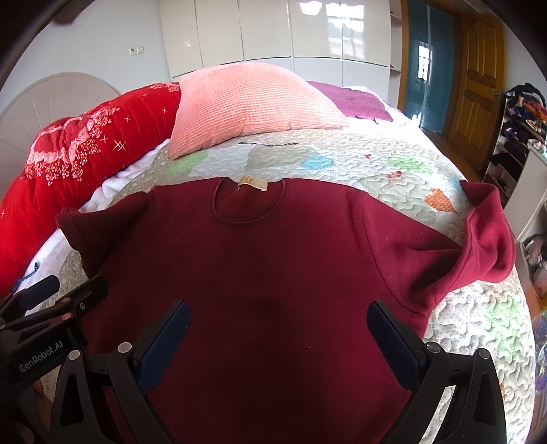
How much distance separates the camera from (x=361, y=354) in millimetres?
125

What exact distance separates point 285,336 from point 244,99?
0.426 m

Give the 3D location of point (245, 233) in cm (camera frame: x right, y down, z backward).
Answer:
(-2.9, -0.3, -21.8)

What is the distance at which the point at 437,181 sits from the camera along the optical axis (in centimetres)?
26.1

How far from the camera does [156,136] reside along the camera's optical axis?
447 mm

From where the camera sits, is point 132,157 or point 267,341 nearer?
point 267,341

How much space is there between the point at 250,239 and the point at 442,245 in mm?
216

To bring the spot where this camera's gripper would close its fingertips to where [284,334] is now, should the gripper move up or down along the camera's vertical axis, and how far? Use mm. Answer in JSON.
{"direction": "down", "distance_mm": 37}

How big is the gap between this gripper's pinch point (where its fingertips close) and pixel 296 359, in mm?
54

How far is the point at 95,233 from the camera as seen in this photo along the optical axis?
0.609 ft

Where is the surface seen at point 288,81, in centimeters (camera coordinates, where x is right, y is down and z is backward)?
(3.4, -34.3, -36.9)

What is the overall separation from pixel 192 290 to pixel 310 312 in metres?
0.105

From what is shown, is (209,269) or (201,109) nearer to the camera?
(209,269)

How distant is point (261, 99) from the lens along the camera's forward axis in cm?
37.2

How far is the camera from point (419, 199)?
235 mm

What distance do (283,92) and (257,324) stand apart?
43.9cm

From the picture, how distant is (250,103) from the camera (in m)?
0.371

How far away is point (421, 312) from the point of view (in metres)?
0.130

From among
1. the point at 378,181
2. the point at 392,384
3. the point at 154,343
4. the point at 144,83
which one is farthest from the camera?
the point at 144,83

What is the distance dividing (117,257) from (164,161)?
0.227 meters

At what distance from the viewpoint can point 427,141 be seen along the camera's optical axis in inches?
15.77

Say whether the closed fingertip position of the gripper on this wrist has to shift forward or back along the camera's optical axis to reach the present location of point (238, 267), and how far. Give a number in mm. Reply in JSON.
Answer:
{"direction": "forward", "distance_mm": 62}

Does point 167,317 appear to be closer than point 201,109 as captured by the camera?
Yes

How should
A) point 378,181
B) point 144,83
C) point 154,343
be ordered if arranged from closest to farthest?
1. point 154,343
2. point 378,181
3. point 144,83

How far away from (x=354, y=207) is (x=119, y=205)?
0.996ft

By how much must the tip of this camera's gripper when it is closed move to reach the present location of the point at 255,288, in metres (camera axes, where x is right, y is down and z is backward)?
(-0.017, 0.008, -0.046)

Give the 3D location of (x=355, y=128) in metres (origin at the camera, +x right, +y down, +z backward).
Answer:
(0.182, -0.240, -0.396)
